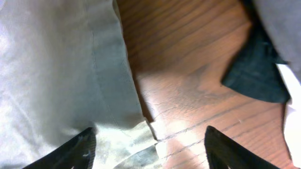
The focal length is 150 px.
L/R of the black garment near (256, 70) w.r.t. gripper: right
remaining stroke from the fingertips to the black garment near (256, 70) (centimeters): 6.3
